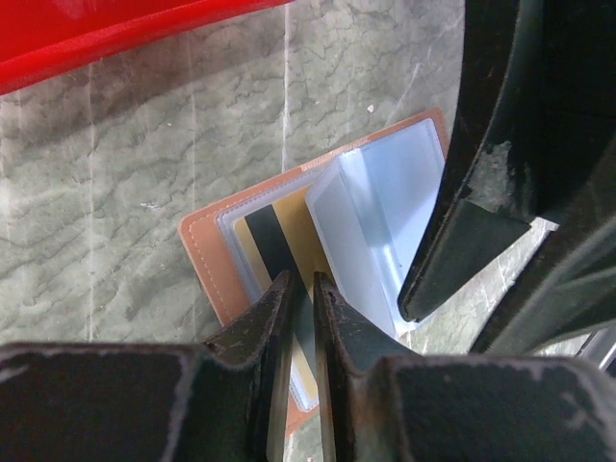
- What depth does the camera see point x=85, y=336 at?
A) 21.9 cm B) 37.9 cm C) 12.6 cm
- C
- Is point x=416, y=185 less than 16 cm out from the lens?
A) Yes B) No
- B
- Which has the lower depth value, point x=269, y=356 or point x=584, y=227?
A) point x=269, y=356 B) point x=584, y=227
- A
